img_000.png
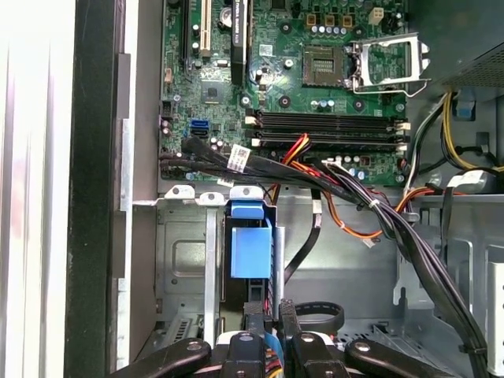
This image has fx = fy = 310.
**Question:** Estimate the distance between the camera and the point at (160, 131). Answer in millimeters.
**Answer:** The point at (160, 131) sits about 295mm away.

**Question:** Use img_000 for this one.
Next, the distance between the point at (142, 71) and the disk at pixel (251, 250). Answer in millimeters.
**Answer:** ~167mm

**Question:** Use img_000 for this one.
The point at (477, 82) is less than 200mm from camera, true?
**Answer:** no

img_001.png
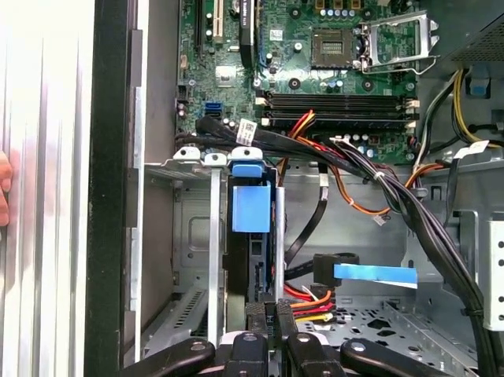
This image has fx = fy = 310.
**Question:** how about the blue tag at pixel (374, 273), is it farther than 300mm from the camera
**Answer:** no

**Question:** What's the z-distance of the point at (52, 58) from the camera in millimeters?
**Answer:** Roughly 341mm.

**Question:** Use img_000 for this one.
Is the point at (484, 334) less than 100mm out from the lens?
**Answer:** no

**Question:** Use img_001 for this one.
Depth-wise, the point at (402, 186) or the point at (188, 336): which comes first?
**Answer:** The point at (188, 336), by the look of it.

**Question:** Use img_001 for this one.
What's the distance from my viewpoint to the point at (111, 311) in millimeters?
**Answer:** I'd estimate 159mm.

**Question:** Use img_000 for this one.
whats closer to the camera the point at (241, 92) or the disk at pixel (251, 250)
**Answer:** I'd say the disk at pixel (251, 250).

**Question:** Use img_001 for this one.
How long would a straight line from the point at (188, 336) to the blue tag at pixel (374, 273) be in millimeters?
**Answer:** About 136mm, straight-line.

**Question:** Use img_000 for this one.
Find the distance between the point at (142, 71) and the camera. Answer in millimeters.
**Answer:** The point at (142, 71) sits about 238mm away.

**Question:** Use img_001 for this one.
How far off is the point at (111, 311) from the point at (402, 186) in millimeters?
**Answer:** Roughly 227mm in a straight line.

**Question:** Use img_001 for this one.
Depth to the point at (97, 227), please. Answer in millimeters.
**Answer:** Maybe 160mm.

